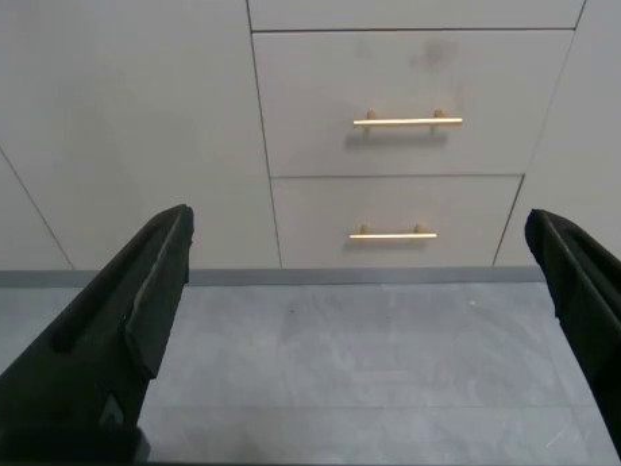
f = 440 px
Please report the distance between the lens and the point at column 529, row 416. [cm] -> 71
Please report the distance between the lens and the point at column 33, row 166. [cm] -> 67
Please report the distance between the lens and the point at column 583, row 53. [cm] -> 51
Please report the distance between the lens and the point at column 515, row 43. [cm] -> 51
Please report the distance between the lens and the point at column 212, row 19. [cm] -> 51
